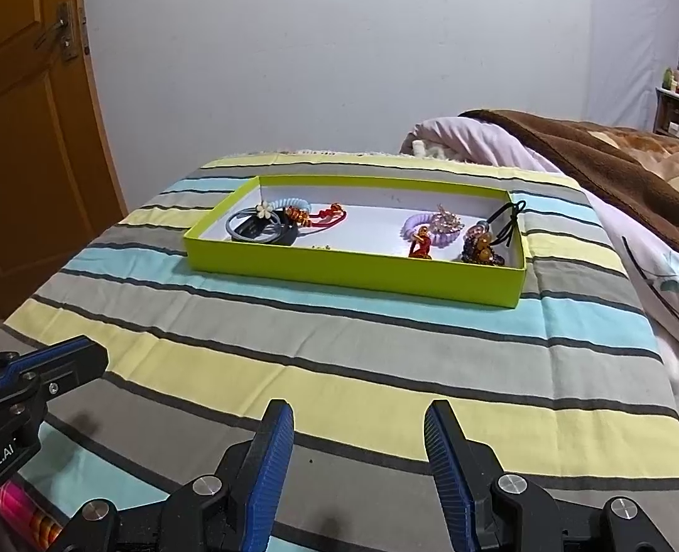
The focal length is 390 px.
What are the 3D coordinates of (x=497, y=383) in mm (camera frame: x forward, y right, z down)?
(209, 93, 63)

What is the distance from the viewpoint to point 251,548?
62 millimetres

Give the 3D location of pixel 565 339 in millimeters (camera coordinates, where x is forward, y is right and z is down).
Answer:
(229, 154, 41)

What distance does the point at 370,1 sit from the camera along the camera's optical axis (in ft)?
3.804

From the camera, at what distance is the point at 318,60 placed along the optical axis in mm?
1261

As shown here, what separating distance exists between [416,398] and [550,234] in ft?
0.788

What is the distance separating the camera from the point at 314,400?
21.1cm

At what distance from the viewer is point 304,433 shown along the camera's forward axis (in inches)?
7.59

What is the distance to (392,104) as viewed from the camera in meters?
1.409

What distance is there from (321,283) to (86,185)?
1058mm

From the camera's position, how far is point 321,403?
0.209m

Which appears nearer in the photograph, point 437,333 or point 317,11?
point 437,333

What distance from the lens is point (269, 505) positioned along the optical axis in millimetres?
82

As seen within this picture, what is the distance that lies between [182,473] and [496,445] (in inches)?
6.57

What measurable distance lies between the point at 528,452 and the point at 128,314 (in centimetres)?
31.0

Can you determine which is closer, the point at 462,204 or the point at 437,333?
the point at 437,333

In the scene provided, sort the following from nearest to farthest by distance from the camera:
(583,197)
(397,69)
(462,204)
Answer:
(462,204)
(583,197)
(397,69)

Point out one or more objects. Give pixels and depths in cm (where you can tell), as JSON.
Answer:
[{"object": "purple coil tie", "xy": [426, 219]}, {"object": "shallow lime-green box", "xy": [358, 268], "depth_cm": 28.3}, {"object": "wooden door", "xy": [0, 99]}]
